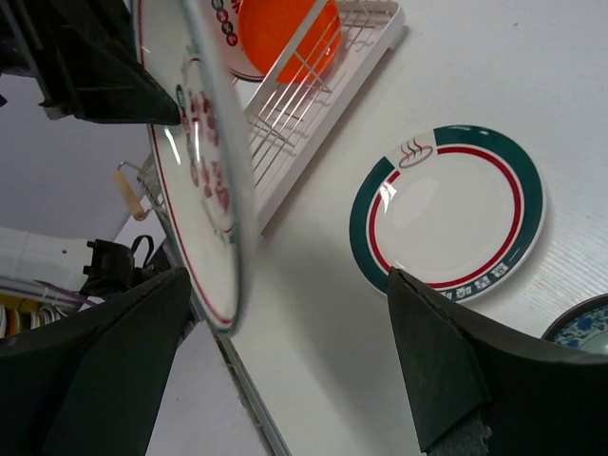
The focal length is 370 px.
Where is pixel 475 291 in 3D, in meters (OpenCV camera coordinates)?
(0.150, 0.050, 0.324)

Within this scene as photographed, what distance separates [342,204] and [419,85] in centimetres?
18.3

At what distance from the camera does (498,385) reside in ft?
0.212

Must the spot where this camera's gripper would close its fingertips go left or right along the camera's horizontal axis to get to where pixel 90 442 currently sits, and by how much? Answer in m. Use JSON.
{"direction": "left", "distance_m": 0.041}

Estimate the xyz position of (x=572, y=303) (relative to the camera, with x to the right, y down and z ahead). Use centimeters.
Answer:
(21.5, 5.6, 29.5)

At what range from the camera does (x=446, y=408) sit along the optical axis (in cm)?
8.7

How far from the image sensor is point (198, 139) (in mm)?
231

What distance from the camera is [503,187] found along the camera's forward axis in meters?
0.350

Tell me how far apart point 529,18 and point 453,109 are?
12.5cm

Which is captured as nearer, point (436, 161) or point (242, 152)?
point (242, 152)

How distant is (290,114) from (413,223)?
1.032 ft

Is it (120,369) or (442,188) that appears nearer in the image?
(120,369)

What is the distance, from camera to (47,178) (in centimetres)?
75.0

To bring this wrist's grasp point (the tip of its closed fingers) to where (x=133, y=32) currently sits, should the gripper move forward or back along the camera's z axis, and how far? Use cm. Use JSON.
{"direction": "forward", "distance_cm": 10.4}

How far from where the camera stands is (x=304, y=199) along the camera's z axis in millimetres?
534

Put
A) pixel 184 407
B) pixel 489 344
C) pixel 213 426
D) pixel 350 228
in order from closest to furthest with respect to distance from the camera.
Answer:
pixel 489 344 → pixel 350 228 → pixel 213 426 → pixel 184 407

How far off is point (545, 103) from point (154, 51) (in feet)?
1.183

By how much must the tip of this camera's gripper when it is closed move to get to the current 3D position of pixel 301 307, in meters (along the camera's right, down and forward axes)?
(0.003, 0.076, 0.317)

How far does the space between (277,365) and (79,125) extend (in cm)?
62.2

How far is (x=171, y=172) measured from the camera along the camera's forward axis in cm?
28.3

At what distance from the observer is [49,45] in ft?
0.805

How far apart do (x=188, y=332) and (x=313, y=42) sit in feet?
1.578

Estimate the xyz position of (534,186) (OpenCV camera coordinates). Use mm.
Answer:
(203, -41, 325)

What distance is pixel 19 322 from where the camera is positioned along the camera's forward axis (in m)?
0.812

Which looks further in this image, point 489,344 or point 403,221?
point 403,221

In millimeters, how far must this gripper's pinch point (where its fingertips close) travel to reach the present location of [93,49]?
218

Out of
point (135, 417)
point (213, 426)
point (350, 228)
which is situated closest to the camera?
point (135, 417)
